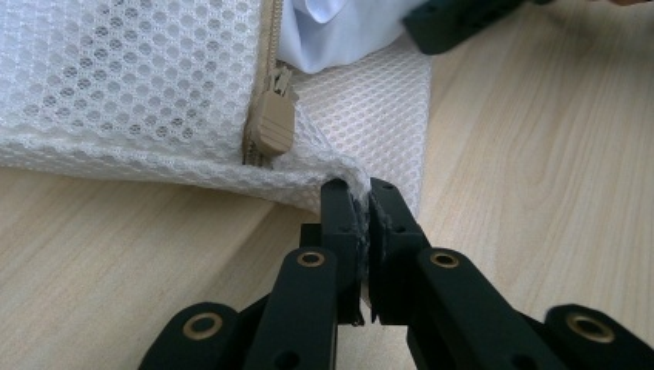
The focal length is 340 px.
Q: i need the depth for the spot at (352,136)
(in centimetres)
A: 12.7
Q: Length of the straight line joining the spot at (498,282) and the spot at (261,134) (centimetres)?
A: 10.6
Q: camera to the spot at (650,242) distance pls
(in centimetres)
A: 15.3
Q: From this vantage point, how far off is the spot at (531,309) (centimetres)?
A: 12.7
Q: what is distance of the spot at (551,284) to the camera
(in centimetres)
A: 13.3
